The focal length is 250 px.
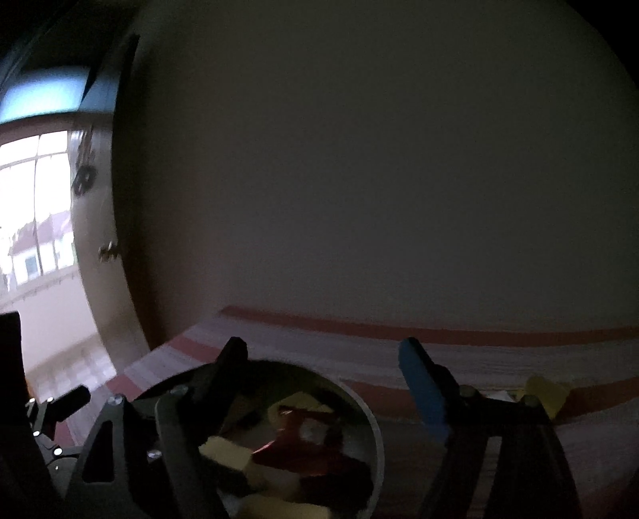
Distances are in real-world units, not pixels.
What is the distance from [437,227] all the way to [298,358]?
1.114ft

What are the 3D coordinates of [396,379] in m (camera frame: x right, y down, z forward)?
(0.111, 0.156, 0.319)

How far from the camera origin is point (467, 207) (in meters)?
0.370

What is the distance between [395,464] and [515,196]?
0.447m

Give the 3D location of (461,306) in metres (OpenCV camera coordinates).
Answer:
(0.282, 0.070, 0.428)

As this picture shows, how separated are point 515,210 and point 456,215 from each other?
122 mm

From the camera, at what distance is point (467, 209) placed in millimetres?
371

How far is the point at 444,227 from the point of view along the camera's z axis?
1.312 ft

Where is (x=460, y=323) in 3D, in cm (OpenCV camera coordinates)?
(28.5, 10.7, 43.2)

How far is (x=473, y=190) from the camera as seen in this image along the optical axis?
13.95 inches

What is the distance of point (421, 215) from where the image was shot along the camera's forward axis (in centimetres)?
41.1

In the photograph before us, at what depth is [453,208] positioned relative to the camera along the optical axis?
38.2 cm

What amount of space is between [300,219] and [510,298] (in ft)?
1.533

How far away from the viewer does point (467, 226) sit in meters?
0.381

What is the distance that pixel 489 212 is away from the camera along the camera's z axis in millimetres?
354

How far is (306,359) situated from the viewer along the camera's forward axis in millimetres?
405

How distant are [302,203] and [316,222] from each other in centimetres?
5.0
